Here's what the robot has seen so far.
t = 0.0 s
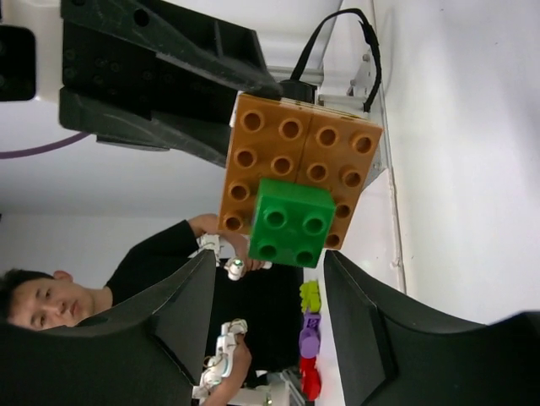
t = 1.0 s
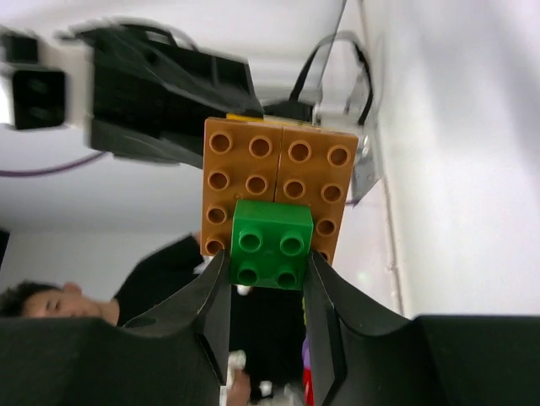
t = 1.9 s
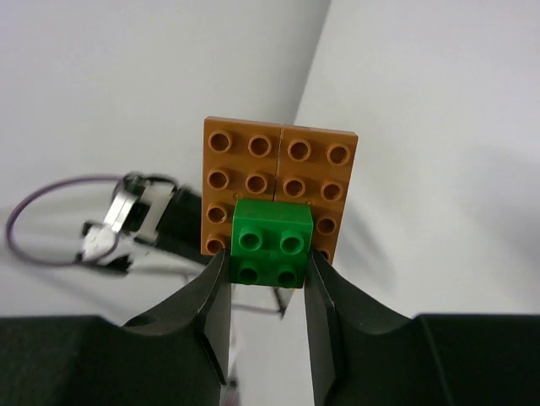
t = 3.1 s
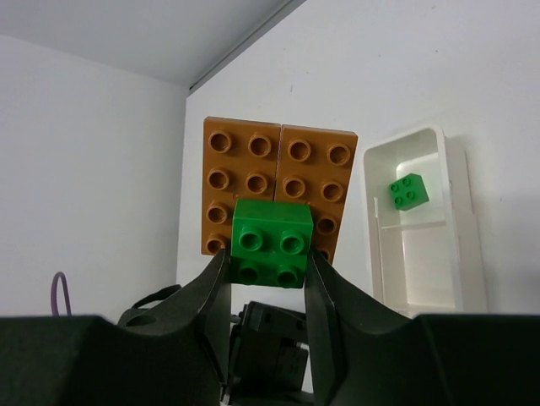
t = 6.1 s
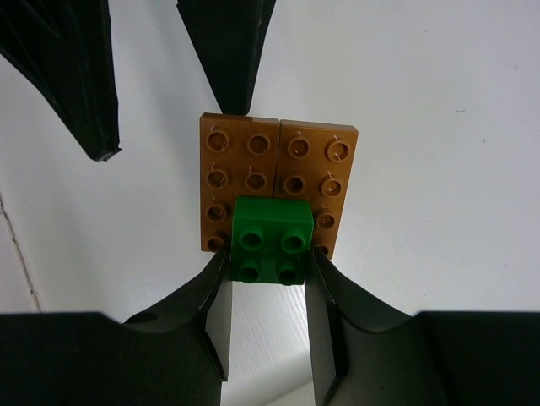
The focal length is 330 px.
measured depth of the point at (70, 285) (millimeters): 374
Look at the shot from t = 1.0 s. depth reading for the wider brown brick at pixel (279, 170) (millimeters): 134
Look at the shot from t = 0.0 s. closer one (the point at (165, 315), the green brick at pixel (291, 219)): point at (165, 315)
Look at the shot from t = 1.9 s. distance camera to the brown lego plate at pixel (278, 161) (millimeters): 134
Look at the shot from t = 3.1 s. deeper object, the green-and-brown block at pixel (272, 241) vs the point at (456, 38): point at (456, 38)
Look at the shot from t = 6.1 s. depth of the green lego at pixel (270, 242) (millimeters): 131
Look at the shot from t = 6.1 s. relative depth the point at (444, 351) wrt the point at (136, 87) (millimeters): -353
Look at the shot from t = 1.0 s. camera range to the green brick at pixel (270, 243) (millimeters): 129
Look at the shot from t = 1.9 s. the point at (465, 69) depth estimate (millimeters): 385
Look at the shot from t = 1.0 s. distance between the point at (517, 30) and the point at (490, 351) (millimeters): 291
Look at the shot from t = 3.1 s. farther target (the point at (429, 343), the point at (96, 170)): point at (96, 170)
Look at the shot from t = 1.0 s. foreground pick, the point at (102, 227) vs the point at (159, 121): point at (159, 121)
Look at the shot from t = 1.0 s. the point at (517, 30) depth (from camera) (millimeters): 236
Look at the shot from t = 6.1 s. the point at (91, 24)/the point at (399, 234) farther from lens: point at (399, 234)
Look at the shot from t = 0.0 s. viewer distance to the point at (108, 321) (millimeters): 70
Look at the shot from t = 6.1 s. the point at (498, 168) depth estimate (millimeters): 393
